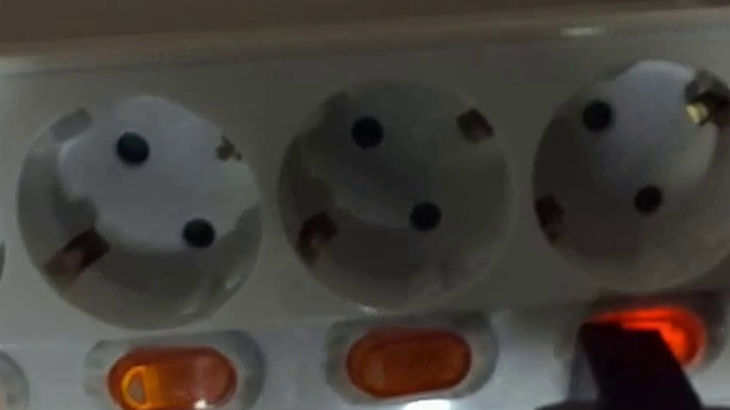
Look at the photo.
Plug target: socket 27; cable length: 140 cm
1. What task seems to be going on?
The gripper seems to be pressing a switch on a power strip.
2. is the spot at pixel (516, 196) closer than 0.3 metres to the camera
Yes
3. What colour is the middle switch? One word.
Orange
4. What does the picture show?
A close-up of a pale power strip with round two-hole sockets and a row of orange-red switches beneath them, with a dark object in front of the right one.
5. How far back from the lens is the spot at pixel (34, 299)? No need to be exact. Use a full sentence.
As far as I can tell, the spot at pixel (34, 299) is 0.16 metres from the camera.
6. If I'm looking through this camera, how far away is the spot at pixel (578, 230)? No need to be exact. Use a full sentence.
The spot at pixel (578, 230) lies at roughly 0.17 metres from the camera.
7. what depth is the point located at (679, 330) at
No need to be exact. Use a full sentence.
The scene depth at the point located at (679, 330) is 0.17 metres.
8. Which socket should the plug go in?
The plug should go in socket 27.
